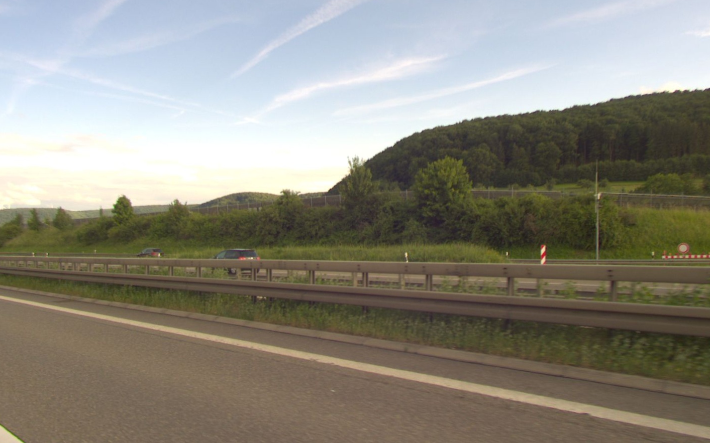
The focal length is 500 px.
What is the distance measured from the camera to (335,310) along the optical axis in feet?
30.4

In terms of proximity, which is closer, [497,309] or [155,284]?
[497,309]

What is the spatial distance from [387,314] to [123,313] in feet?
22.8

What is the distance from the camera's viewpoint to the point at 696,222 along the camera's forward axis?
4447 cm

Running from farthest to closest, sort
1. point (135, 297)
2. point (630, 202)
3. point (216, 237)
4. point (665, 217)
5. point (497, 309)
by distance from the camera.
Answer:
1. point (216, 237)
2. point (630, 202)
3. point (665, 217)
4. point (135, 297)
5. point (497, 309)

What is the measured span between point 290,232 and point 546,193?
102 ft

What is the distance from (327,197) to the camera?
6852cm

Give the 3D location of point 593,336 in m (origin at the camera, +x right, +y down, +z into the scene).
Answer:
(3.01, 1.42, 6.31)

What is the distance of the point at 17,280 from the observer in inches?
808

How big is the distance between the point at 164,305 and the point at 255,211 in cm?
6654

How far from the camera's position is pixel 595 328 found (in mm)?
6659

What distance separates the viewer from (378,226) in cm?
5438

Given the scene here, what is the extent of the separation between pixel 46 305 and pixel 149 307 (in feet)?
13.2

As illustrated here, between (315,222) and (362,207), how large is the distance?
6.13 metres

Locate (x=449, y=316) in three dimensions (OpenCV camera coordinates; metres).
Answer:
(1.49, 1.45, 7.80)

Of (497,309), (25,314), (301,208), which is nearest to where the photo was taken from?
(497,309)

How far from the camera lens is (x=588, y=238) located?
4386cm

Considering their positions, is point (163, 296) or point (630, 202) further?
point (630, 202)

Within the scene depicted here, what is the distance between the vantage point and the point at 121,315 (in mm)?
11562

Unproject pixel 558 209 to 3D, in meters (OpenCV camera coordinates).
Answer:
(18.16, -0.99, 45.17)

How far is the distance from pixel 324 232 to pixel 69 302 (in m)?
45.2

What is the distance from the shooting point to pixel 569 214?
44.4 meters

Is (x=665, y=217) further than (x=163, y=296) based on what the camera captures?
Yes
